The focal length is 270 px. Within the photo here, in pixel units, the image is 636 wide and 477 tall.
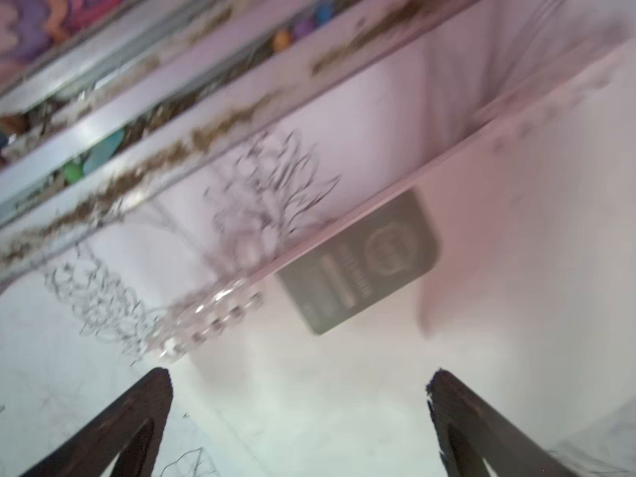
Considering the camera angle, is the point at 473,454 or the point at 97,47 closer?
the point at 473,454

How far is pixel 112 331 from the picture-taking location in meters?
0.107

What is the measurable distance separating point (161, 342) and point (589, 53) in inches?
7.54

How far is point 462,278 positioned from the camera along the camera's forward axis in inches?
4.44

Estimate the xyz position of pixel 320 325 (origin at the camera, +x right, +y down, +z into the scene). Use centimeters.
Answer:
(0.1, 3.3, 11.0)

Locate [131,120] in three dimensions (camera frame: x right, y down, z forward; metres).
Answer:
(-0.080, -0.047, 0.108)

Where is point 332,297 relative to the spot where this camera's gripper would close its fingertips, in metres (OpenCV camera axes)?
(0.011, -0.027, 0.012)

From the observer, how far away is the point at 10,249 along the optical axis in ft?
0.367

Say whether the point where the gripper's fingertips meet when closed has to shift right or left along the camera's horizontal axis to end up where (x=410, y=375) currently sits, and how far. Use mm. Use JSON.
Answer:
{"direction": "right", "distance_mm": 46}

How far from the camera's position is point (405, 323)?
114 millimetres

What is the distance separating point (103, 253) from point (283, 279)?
0.071 m

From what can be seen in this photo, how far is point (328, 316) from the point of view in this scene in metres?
0.109

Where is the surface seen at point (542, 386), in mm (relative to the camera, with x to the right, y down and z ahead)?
(107, 66, 136)

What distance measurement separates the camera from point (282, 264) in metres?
0.104

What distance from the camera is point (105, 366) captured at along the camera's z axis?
0.110 metres

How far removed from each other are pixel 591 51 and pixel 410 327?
0.116 meters

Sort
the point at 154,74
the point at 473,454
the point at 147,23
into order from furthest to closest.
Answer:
1. the point at 147,23
2. the point at 154,74
3. the point at 473,454

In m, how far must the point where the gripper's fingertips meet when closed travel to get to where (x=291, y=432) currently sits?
0.044

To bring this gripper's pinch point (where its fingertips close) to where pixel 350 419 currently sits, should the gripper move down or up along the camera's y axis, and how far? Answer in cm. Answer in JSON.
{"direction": "down", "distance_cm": 2.8}

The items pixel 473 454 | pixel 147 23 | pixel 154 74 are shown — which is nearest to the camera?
pixel 473 454

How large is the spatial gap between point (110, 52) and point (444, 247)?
7.08 inches

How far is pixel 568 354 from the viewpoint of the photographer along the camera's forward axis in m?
0.133

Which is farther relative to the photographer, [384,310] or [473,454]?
[384,310]

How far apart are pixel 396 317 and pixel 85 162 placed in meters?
0.147

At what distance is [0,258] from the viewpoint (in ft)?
0.368

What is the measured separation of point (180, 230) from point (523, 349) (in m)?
0.158
